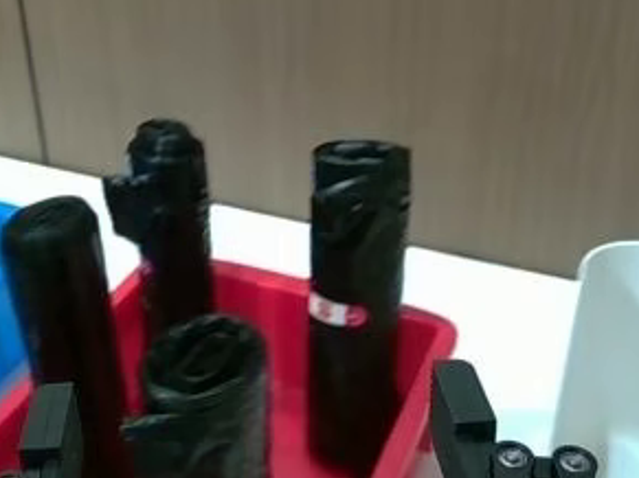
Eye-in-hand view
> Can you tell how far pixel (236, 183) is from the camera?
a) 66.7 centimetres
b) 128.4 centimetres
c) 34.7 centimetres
a
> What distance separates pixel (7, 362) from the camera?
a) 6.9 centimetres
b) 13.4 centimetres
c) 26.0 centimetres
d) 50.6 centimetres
d
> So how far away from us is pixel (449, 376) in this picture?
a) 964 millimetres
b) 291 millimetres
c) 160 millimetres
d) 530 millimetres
c
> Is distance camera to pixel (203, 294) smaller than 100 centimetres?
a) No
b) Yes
b
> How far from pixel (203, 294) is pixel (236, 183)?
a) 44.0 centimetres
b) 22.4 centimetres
b
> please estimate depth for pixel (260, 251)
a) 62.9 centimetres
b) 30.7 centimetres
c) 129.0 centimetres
a
